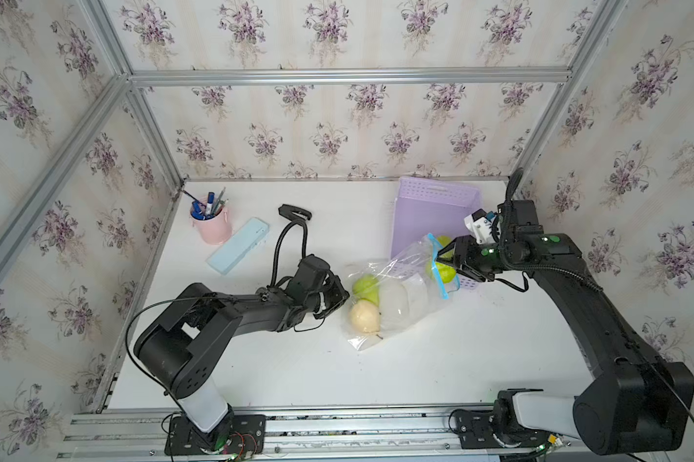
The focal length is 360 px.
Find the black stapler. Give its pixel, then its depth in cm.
(287, 212), 111.7 cm
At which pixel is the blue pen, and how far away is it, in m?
(211, 195), 1.017 m
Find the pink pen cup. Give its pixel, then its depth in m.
(218, 229), 1.028 m
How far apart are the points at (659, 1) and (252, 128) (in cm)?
102.7
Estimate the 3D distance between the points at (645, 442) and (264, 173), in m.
1.104
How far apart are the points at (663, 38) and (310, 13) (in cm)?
76.3
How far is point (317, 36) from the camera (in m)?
0.916
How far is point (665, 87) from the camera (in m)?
0.733
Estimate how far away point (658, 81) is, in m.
0.752
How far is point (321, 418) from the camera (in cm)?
77.8
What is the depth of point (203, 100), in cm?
103.5
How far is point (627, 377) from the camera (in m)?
0.400
